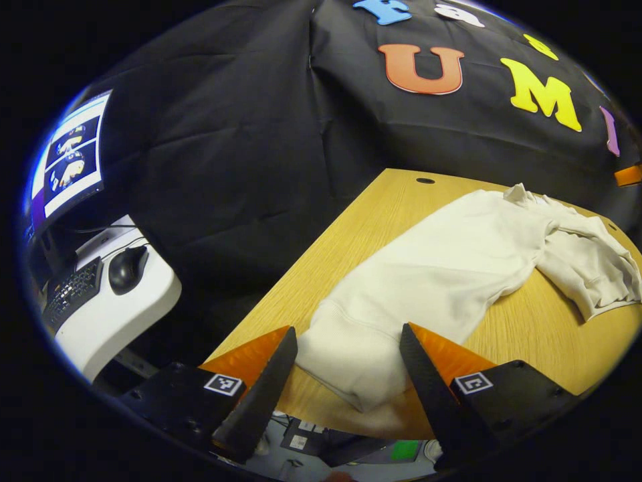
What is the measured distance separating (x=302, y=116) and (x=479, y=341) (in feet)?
2.622

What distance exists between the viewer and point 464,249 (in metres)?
0.208

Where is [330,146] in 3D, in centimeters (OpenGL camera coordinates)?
(2.5, 39.4, -72.3)

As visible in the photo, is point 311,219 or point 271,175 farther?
point 311,219

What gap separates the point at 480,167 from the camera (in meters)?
0.525

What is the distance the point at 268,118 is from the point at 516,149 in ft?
2.715

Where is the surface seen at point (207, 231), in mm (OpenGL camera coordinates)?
(-364, 36, -616)

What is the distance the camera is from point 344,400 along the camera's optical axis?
0.336 feet

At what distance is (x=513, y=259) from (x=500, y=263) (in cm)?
2.6

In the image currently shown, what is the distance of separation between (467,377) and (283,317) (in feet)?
0.479

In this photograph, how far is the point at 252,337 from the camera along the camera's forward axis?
0.497ft

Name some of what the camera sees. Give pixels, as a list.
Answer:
- monitor (69, 157)
- keyboard (69, 294)
- mouse (126, 268)
- side desk (120, 314)

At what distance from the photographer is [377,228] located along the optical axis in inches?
11.61

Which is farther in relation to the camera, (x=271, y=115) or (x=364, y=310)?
(x=271, y=115)

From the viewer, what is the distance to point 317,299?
0.186 m

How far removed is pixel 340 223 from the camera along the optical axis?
318 mm

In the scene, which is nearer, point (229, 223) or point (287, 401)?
point (287, 401)

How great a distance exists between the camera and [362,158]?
72.1 centimetres
